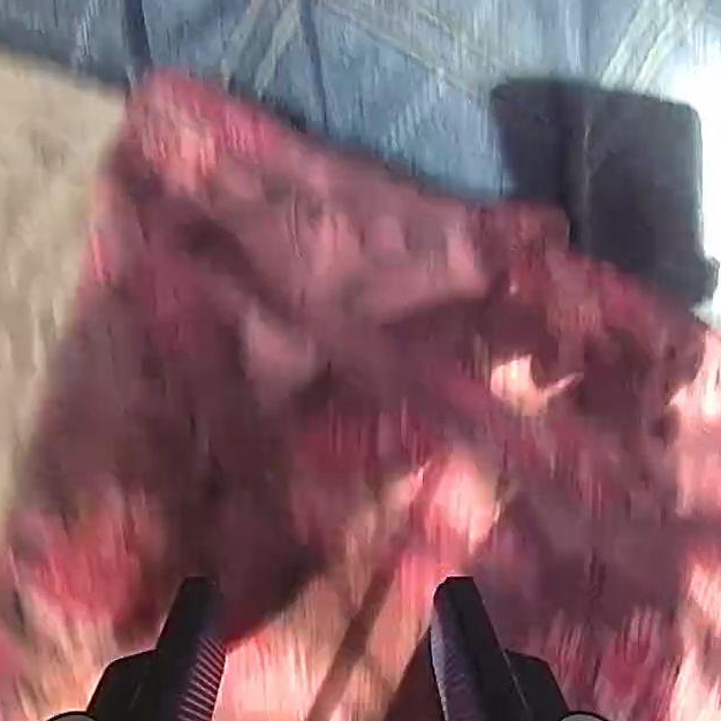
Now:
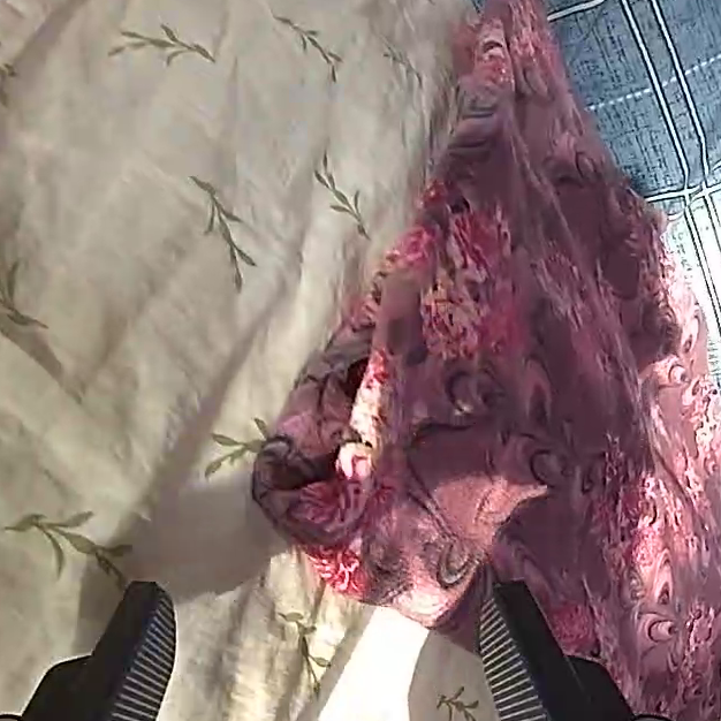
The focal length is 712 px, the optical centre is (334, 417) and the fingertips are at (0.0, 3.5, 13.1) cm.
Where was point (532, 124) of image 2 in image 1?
[261, 255]
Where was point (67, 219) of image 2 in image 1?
out of view
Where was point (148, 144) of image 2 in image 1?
out of view
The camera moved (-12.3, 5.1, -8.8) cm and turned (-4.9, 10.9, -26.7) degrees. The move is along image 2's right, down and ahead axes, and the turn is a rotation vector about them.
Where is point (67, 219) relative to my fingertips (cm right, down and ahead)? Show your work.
Match in image 1: out of view, so can't triangulate
Depth ~ 14.4 cm
Right of the camera ~ -5.9 cm
Down from the camera ~ -4.3 cm
Offset = (right, down, depth) - fingertips = (-5.9, -4.3, 14.4) - (0.0, 3.5, 13.1) = (-5.9, -7.8, 1.3) cm
Between the fingers? no
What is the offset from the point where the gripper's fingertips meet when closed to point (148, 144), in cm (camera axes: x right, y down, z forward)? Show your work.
Match in image 1: out of view, so can't triangulate
Depth ~ 16.1 cm
Right of the camera ~ -4.6 cm
Down from the camera ~ -6.7 cm
Offset = (right, down, depth) - fingertips = (-4.6, -6.7, 16.1) - (0.0, 3.5, 13.1) = (-4.6, -10.2, 3.0) cm
Between the fingers? no
